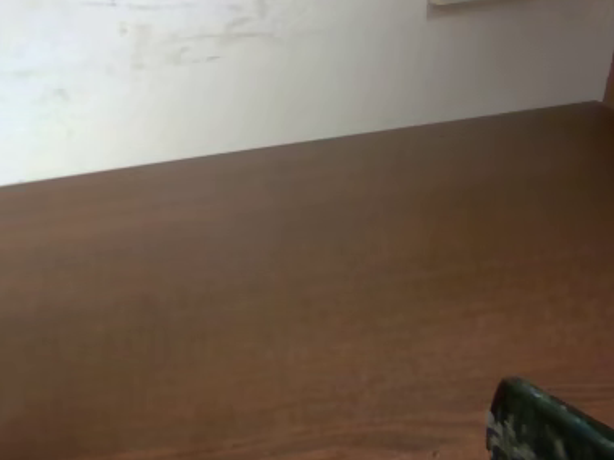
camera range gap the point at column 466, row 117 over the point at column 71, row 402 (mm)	373
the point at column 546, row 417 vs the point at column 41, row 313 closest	point at column 546, row 417
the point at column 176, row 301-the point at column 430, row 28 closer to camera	point at column 176, row 301
